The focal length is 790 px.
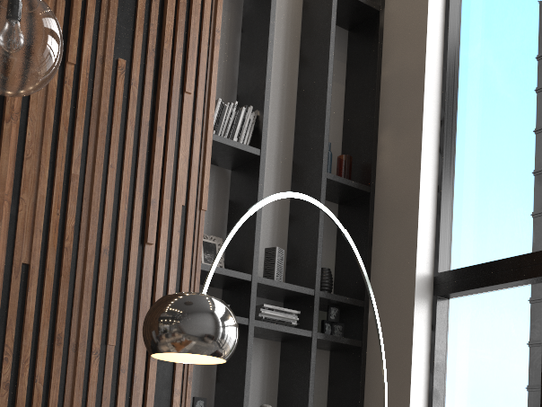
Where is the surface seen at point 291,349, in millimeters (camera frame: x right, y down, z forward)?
(142, 968, 5269)

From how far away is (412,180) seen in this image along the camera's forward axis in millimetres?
5481

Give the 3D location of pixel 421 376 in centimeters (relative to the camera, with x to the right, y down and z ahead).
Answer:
(98, 111, 504)

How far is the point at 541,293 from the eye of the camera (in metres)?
4.73

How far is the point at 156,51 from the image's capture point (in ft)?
15.5

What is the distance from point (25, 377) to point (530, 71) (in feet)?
11.8

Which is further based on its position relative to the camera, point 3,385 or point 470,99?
point 470,99

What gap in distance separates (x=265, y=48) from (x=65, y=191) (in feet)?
6.23

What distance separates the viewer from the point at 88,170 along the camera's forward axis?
427cm

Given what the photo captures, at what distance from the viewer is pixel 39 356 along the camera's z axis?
12.5ft

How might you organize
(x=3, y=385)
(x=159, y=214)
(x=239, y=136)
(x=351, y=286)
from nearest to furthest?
1. (x=3, y=385)
2. (x=159, y=214)
3. (x=239, y=136)
4. (x=351, y=286)

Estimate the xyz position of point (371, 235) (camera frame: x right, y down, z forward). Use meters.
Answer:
(0.70, 0.23, 5.64)

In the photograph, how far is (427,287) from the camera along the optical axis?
525cm

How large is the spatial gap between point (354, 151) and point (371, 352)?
4.97 feet

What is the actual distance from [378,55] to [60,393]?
347 cm

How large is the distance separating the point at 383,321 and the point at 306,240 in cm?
76

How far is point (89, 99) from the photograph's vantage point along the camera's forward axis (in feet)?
14.4

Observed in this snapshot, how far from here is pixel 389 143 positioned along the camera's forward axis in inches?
227

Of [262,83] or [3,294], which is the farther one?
[262,83]

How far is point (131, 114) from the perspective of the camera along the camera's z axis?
450 cm

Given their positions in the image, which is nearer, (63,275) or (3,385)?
(3,385)

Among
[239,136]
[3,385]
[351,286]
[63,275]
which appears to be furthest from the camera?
[351,286]

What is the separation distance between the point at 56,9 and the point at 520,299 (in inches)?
122
